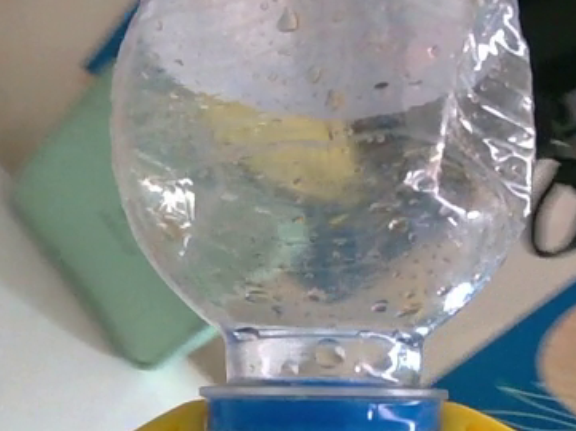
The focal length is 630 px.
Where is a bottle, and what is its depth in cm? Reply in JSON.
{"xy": [324, 138], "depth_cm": 7.5}
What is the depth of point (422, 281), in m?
0.079
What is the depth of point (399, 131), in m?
0.076
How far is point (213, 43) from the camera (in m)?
0.079
